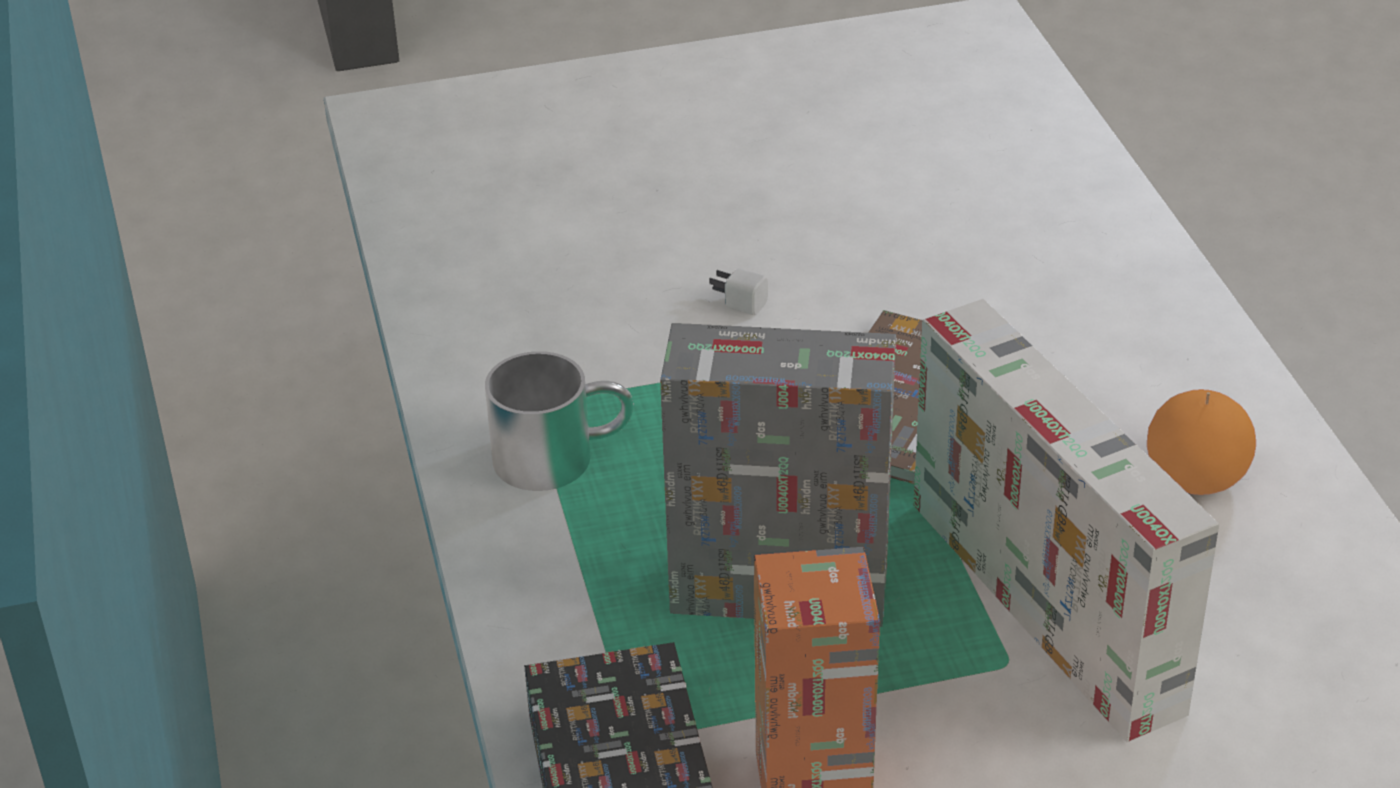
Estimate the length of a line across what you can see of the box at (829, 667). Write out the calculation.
Actual size: about 7.6 cm
Edge pixels: (755, 667), (877, 667)
Apparent size = 877 - 755 = 122 px
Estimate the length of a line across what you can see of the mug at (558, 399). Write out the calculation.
Actual size: about 10.3 cm
Edge pixels: (554, 353), (567, 483)
Apparent size = sqrt((567 - 554)^2 + (483 - 353)^2) = 131 px
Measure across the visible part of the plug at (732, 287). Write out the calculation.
Actual size: about 5.2 cm
Edge pixels: (709, 280), (767, 298)
Apparent size = sqrt((767 - 709)^2 + (298 - 280)^2) = 61 px
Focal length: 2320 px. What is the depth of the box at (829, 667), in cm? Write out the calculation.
Distance from the camera = focal length * actual size / apparent size = 2320 * 7.6 / 122 = 144.5 cm
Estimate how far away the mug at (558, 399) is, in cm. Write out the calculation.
Distance from the camera = focal length * actual size / apparent size = 2320 * 10.3 / 131 = 182.4 cm
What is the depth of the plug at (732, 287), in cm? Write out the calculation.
Distance from the camera = focal length * actual size / apparent size = 2320 * 5.2 / 61 = 197.8 cm
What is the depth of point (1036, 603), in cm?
165.0
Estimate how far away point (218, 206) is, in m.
3.213
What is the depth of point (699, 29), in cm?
355.8
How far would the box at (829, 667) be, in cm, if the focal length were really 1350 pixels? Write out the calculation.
Distance from the camera = focal length * actual size / apparent size = 1350 * 7.6 / 122 = 84.1 cm
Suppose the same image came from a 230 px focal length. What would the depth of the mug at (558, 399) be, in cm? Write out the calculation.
Distance from the camera = focal length * actual size / apparent size = 230 * 10.3 / 131 = 18.1 cm
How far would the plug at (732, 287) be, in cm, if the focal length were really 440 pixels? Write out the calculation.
Distance from the camera = focal length * actual size / apparent size = 440 * 5.2 / 61 = 37.5 cm
